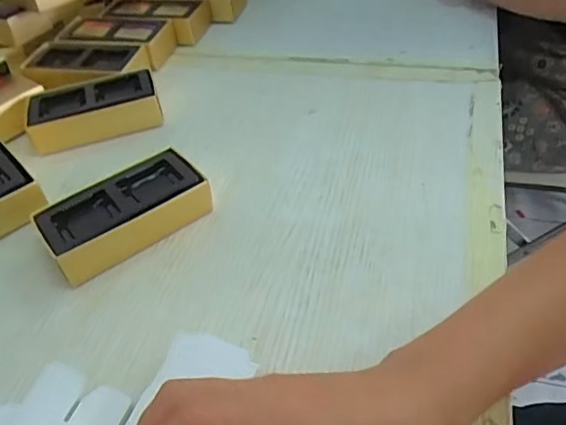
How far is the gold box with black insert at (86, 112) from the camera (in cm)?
47.8
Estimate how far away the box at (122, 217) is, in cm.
38.0
